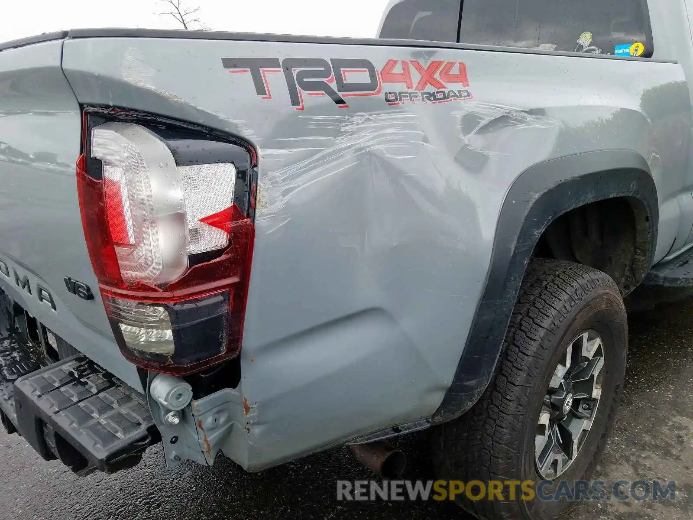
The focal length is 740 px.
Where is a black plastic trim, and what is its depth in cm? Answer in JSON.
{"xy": [321, 41], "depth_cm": 143.5}
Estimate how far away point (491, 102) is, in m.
1.639
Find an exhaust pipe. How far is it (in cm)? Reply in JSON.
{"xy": [380, 458], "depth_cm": 171.7}
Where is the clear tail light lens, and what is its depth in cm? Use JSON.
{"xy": [168, 237], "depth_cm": 132.3}
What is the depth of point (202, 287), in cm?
135.3
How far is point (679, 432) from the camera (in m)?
2.448
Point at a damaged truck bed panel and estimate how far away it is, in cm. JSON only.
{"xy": [374, 197], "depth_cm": 145.6}
